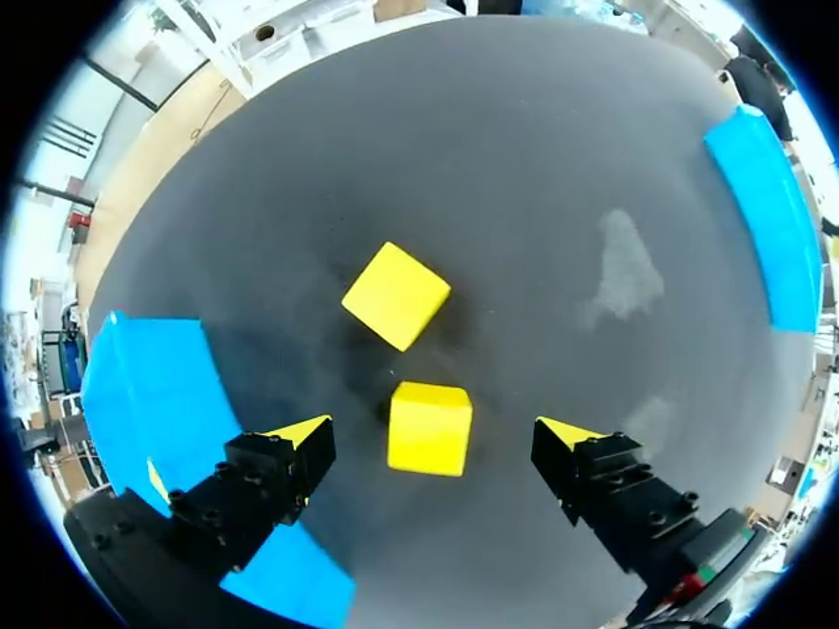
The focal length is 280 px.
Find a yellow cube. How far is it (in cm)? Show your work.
Position in the image: (397, 294)
Endpoints: (371, 328), (421, 263)
Size in pixels = sqrt((421 - 371)^2 + (328 - 263)^2) = 82 px
True size: about 3.0 cm
Distance from the camera = focal length * true size / size in pixels = 280 * 3.0 / 82 = 10.2 cm
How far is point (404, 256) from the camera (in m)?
0.100
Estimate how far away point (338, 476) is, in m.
0.128
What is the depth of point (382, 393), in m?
0.128
